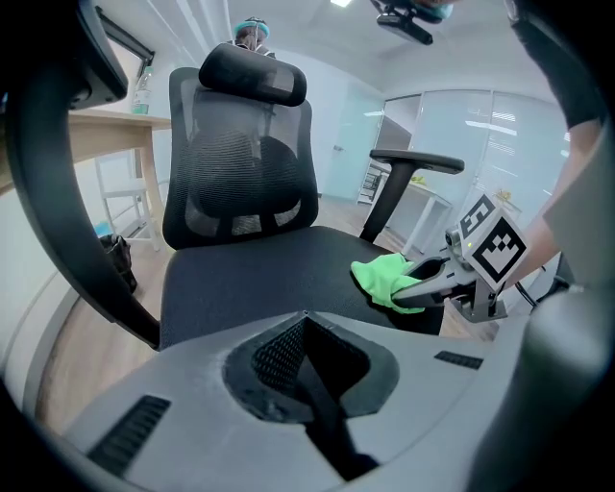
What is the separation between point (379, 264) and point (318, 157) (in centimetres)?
292.7

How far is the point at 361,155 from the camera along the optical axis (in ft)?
9.091

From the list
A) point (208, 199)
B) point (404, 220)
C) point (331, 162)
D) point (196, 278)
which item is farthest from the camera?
point (331, 162)

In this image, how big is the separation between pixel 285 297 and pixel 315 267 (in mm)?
93

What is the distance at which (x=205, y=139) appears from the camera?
26.4cm

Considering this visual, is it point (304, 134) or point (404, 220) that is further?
point (404, 220)

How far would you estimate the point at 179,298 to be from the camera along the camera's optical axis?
14.5 centimetres

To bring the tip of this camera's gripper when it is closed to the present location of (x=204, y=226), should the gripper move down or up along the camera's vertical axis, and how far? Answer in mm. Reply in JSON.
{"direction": "up", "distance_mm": 92}

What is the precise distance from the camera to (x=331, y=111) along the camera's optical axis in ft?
7.105

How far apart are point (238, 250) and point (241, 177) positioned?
0.629ft

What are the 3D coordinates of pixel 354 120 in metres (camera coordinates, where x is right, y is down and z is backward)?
(0.955, -2.447, -2.334)

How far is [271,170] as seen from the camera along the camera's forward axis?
388 millimetres

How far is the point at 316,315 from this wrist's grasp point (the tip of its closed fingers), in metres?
0.011

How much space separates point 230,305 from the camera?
0.539 ft

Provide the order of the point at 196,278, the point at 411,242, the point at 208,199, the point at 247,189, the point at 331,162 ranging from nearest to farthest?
the point at 196,278
the point at 208,199
the point at 247,189
the point at 411,242
the point at 331,162

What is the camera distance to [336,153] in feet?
8.668

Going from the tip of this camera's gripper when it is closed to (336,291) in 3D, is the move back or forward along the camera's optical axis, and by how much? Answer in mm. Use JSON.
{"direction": "forward", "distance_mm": 110}

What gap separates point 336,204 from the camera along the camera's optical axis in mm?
3001

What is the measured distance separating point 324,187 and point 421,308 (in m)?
3.108

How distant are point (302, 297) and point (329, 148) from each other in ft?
10.089

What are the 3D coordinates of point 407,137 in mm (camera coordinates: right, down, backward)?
(2495, -2572, -2679)

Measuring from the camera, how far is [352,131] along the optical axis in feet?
8.031

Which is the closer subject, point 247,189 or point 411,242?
point 247,189

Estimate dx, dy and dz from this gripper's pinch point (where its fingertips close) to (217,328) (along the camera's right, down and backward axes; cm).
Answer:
(-10.5, 4.1, -2.0)

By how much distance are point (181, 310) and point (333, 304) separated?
0.657 feet

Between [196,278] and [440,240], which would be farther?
[440,240]

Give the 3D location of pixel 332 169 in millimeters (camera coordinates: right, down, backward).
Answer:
(549, -1513, -2814)
